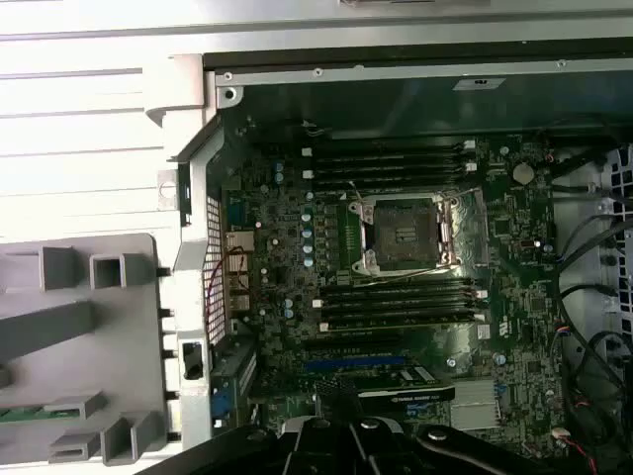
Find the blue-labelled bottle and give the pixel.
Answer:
blue-labelled bottle not found
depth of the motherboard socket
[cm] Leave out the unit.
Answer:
36.0
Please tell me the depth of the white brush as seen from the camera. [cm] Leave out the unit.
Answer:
not in frame
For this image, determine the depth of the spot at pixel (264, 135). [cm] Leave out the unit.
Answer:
33.7
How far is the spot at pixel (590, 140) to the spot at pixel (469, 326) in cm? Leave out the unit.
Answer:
21.9
